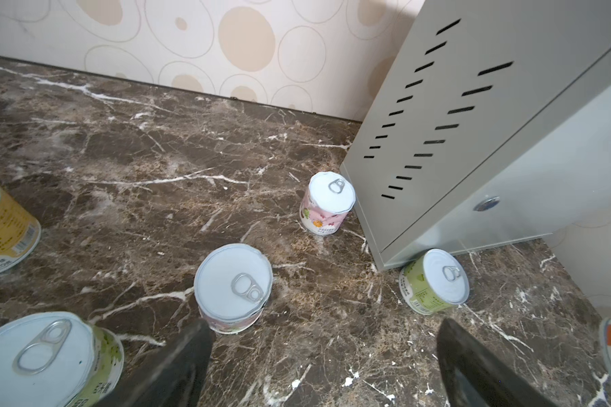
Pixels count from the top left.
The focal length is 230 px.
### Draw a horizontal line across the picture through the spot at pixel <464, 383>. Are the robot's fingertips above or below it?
In the picture, the robot's fingertips are above the spot at pixel <464, 383>.

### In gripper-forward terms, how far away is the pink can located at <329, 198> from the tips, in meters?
Around 0.24m to go.

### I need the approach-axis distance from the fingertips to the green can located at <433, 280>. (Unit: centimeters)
17cm forward.

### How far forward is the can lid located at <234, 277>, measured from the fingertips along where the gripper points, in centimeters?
Something like 12cm.

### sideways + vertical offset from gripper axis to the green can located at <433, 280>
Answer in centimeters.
It's 15cm right and 14cm down in the gripper's frame.

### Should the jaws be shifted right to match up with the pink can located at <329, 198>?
yep

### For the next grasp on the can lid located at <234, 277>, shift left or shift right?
Confirmed: left.

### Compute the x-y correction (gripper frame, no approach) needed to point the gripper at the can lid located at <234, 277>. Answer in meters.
In gripper coordinates, pointing the fingers straight at the can lid located at <234, 277> calls for a shift of 0.09m left and 0.08m down.

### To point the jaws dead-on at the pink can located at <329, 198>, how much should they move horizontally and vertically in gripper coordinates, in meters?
To line the gripper up with the pink can located at <329, 198> in its own frame, it should move 0.01m right and 0.06m down.

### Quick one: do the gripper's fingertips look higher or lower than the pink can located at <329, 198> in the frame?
In the frame, the gripper's fingertips appear lower than the pink can located at <329, 198>.

